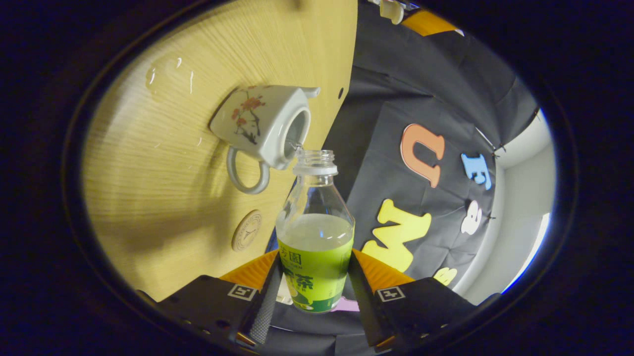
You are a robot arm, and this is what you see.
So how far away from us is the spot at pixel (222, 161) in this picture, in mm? 176
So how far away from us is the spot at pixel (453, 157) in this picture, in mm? 702
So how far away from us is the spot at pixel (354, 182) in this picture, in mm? 651
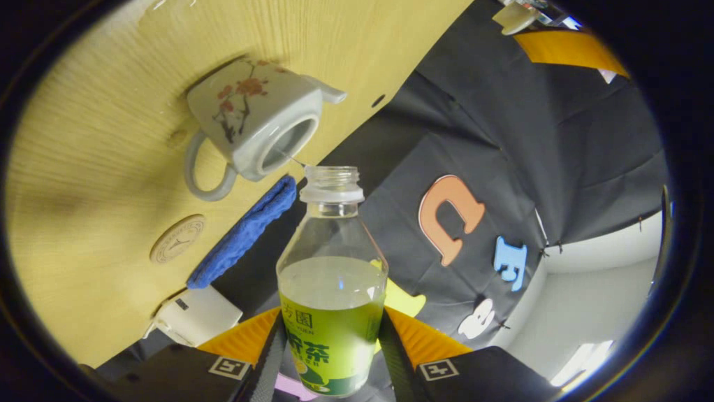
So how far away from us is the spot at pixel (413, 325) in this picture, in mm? 104
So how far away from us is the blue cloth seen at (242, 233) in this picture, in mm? 474
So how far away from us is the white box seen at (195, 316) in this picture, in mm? 340
